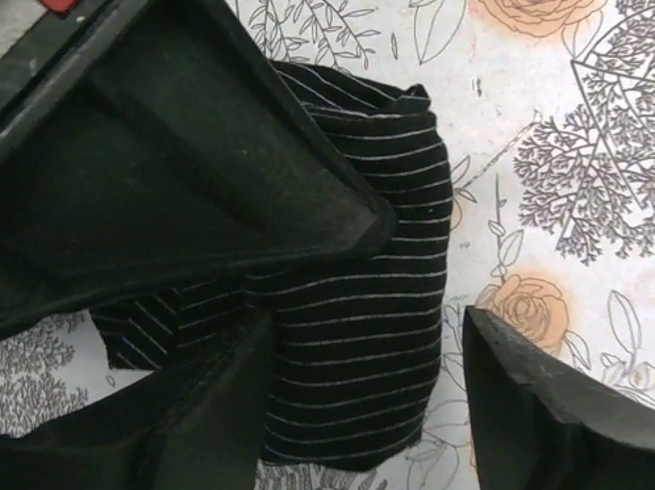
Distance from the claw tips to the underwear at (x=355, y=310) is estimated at 1.1 cm.
